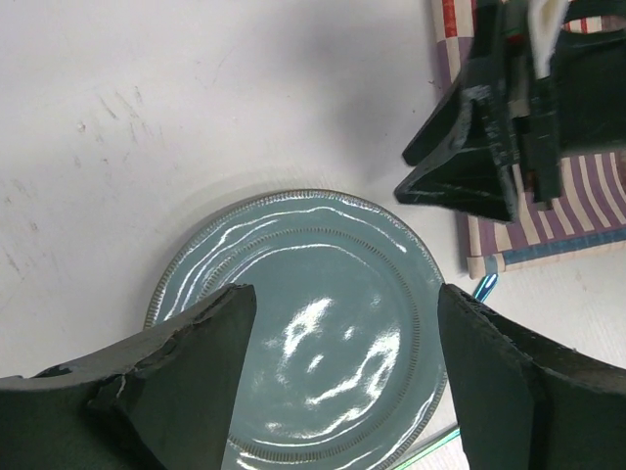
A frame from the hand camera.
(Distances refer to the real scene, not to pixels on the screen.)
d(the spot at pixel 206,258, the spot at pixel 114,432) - 24cm.
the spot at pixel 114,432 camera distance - 7cm.
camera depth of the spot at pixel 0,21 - 27cm.
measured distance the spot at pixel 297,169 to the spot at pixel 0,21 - 20cm.
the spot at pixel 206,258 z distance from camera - 30cm.
